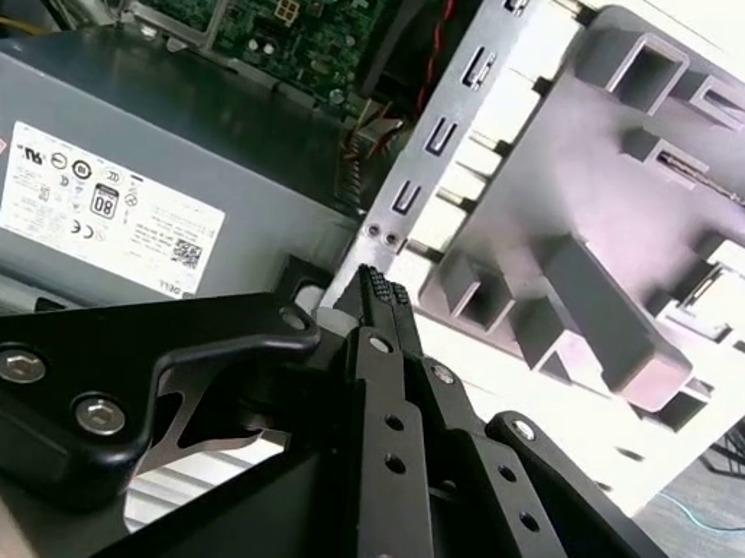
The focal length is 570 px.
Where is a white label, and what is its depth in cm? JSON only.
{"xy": [70, 200], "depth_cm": 21.0}
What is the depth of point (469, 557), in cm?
8.2
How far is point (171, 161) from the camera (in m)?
0.202
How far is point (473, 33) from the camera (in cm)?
16.3
